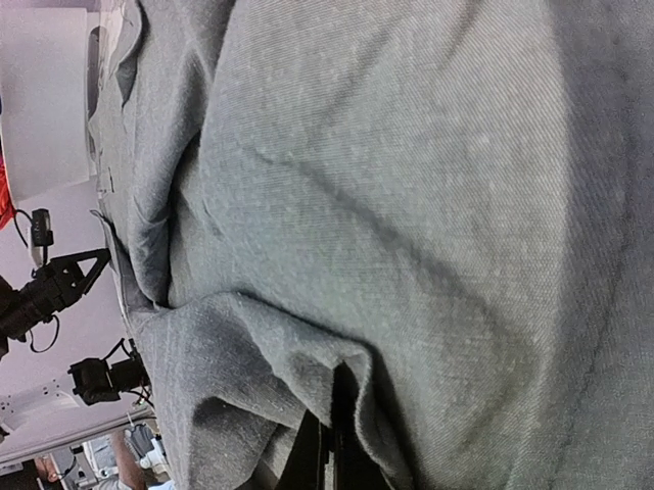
**Question:** Say the depth of pixel <292, 287>.
**Answer:** 9.1 cm

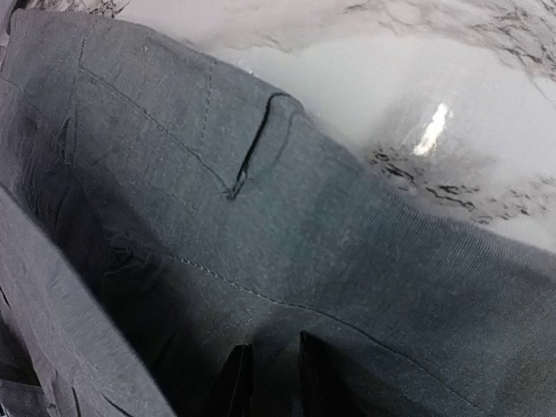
**Question:** Say the depth of pixel <507, 282>.
**Answer:** 6.3 cm

